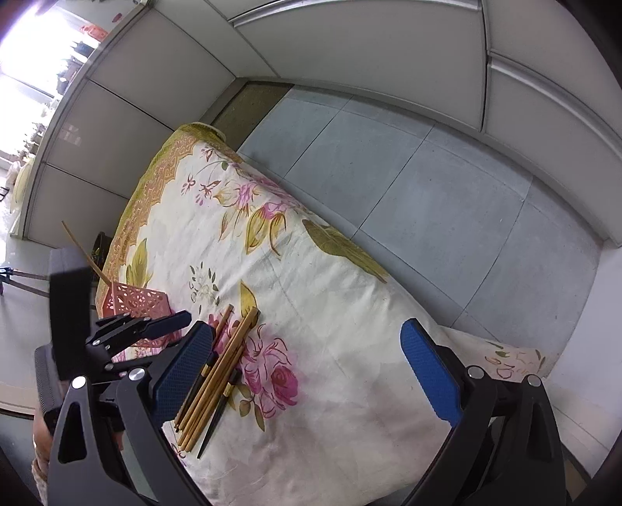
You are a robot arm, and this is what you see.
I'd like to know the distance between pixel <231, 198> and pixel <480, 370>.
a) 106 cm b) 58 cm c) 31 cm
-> c
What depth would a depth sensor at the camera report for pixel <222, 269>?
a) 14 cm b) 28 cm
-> b
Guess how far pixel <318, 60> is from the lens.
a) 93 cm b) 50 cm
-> b
